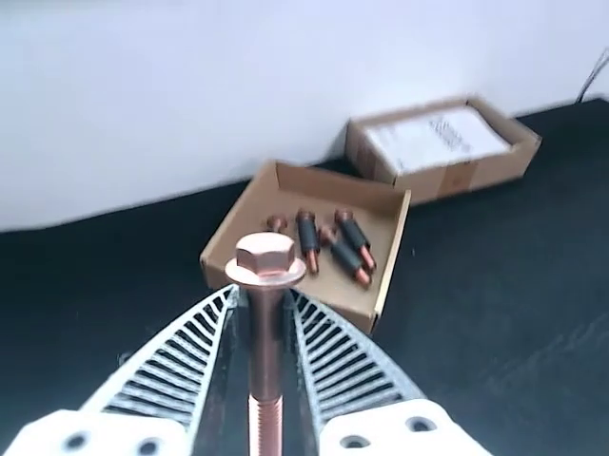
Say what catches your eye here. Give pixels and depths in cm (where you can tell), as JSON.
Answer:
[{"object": "box", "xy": [389, 257]}, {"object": "copper-coloured hex-head bolt", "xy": [262, 352], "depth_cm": 13.4}]

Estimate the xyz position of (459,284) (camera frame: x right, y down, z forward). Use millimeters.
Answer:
(163, 61, 435)

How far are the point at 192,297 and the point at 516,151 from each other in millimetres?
433

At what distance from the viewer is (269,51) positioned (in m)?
0.469

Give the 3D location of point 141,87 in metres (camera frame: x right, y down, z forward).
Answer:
(-0.159, -0.138, 0.439)

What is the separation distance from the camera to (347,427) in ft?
0.251

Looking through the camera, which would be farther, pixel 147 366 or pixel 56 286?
pixel 56 286

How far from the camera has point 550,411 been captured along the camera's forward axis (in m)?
0.344

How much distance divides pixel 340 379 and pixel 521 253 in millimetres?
455

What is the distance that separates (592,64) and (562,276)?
0.455m

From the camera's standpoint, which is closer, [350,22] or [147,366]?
[147,366]

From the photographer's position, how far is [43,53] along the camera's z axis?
38.5 centimetres

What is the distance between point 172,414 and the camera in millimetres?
84

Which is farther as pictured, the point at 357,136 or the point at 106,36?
the point at 357,136

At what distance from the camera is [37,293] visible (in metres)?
0.425

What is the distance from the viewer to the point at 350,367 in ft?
0.309

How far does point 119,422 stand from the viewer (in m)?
0.075

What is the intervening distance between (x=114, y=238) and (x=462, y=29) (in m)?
0.502
